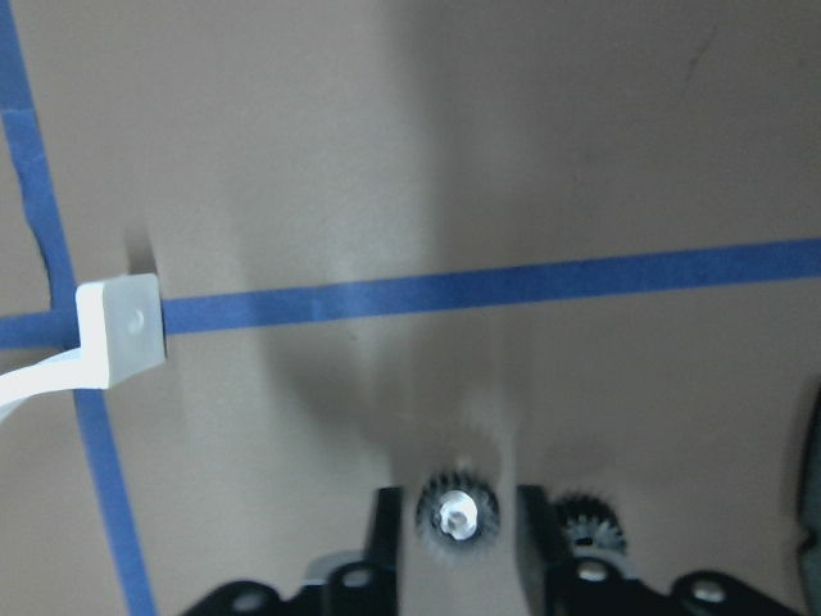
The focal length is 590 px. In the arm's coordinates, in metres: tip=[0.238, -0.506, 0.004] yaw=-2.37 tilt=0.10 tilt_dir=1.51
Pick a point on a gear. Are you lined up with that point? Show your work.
Gear: pixel (457, 510)
Where the gripper would land: (460, 504)
Gap right in the image ≈ -0.001 m
Gap up in the image ≈ -0.001 m
Image right, in the arm's axes = (cos(yaw), sin(yaw)) = (cos(-2.37), sin(-2.37)) = (-0.717, -0.697)
Image up, in the arm's axes = (-sin(yaw), cos(yaw)) = (0.697, -0.717)
Move = gap right × image right + gap up × image up = -0.001 × (-0.717, -0.697) + (-0.001) × (0.697, -0.717) = (0.000, 0.001) m
New position = tip + move = (0.238, -0.506) + (0.000, 0.001) = (0.238, -0.505) m
Distance to move = √(0.000² + 0.001²) = 0.001 m
Lined up (within 0.02 m)? 0.001 < 0.02, so yes
